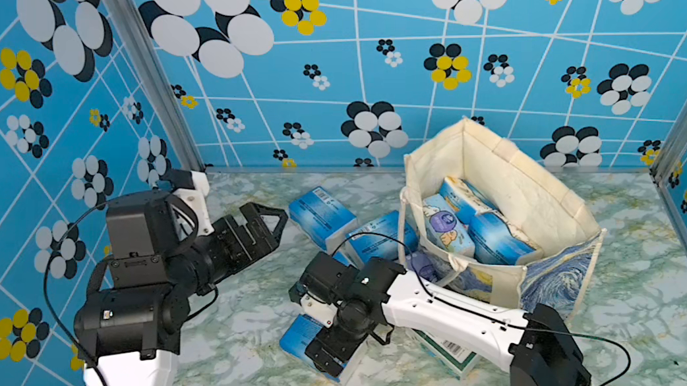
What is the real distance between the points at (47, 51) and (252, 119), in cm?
44.7
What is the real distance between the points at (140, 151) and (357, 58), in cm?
50.0
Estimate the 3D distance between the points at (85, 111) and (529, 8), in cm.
84.2
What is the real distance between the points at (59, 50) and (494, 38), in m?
0.779
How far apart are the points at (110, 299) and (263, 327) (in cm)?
54.1
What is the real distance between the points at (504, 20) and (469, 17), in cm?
7.0
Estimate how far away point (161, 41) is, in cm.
99.7
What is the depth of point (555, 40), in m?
0.999
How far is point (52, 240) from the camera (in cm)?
77.1
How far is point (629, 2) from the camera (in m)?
0.935
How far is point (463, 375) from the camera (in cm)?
87.4
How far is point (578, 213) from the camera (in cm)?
79.6
